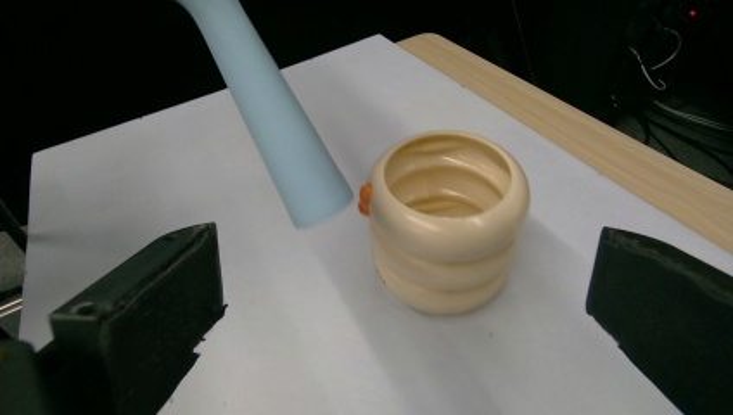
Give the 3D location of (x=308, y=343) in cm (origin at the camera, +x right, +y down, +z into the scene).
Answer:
(-4.1, 9.8, 27.0)

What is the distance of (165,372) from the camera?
0.069 meters

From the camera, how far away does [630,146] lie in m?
0.398

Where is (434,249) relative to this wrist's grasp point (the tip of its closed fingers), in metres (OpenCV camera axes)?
(0.031, 0.018, 0.104)

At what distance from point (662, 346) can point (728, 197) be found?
38.7 cm

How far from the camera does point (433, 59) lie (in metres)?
0.556

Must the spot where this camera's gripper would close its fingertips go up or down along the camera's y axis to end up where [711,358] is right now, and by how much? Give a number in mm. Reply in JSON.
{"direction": "down", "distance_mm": 18}

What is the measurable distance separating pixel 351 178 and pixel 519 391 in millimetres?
234

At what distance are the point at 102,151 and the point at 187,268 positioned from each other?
0.480 metres

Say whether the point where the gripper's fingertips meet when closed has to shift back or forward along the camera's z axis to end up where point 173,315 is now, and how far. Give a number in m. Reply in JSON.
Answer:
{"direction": "back", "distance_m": 0.042}

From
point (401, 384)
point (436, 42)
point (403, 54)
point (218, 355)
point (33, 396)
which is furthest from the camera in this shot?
point (436, 42)

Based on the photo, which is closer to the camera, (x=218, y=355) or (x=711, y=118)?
(x=218, y=355)

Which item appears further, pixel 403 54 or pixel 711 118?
pixel 711 118

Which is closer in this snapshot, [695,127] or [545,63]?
[545,63]

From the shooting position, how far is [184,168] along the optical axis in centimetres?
41.7

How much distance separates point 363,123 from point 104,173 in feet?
0.986

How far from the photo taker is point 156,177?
1.347 ft

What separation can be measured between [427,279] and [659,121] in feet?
5.322

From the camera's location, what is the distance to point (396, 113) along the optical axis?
44.9 cm

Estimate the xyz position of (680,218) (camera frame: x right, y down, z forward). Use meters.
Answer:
(0.270, 0.010, 0.320)

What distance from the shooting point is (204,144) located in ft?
1.453

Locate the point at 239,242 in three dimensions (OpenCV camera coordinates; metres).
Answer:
(-0.114, 0.032, 0.338)

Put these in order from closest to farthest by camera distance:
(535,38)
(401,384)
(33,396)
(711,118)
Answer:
1. (33,396)
2. (401,384)
3. (535,38)
4. (711,118)

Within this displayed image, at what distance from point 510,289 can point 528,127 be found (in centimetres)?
20.6

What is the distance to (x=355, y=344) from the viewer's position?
26.6 centimetres

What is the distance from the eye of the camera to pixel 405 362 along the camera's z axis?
0.254 m

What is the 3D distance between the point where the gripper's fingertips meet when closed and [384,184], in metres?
0.118
